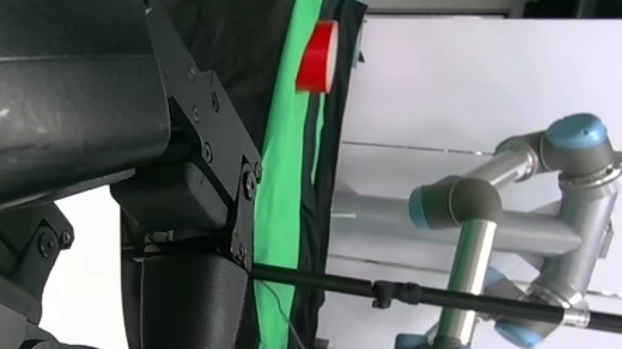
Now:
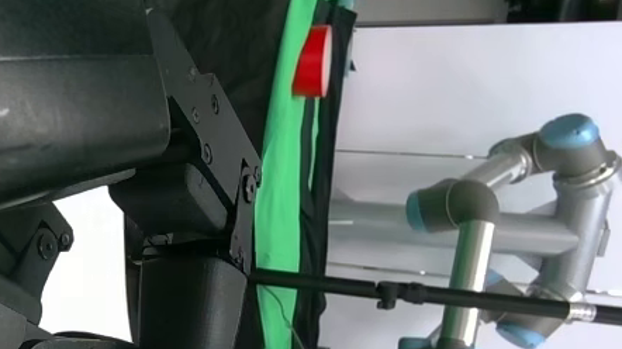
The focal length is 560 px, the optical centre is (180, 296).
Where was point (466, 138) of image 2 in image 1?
[475, 133]
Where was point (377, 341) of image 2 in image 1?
[376, 334]
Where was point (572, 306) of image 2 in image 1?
[566, 311]
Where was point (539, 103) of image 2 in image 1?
[549, 101]
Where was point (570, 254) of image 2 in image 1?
[572, 254]
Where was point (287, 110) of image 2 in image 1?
[291, 105]
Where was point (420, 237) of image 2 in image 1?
[422, 232]
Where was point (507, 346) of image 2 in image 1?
[505, 344]
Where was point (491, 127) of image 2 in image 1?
[500, 124]
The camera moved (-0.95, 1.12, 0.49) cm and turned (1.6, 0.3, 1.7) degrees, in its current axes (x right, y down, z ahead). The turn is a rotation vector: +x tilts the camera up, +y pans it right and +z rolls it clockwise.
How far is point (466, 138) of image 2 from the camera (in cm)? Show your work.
In image 1: (475, 133)
Lens distortion: small
Without the rotation = (475, 133) rotated by (-1.6, -0.3, -1.7) degrees = (464, 142)
Parallax in y = 142 − 138 = 4 px, too small to triangulate
Depth by eye ≈ 170.9 cm
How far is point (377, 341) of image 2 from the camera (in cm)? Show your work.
In image 1: (376, 334)
Lens distortion: small
Without the rotation = (376, 334) rotated by (-1.6, -0.3, -1.7) degrees = (374, 344)
Parallax in x = 374 − 377 = -3 px, too small to triangulate
Depth by eye ≈ 198.9 cm
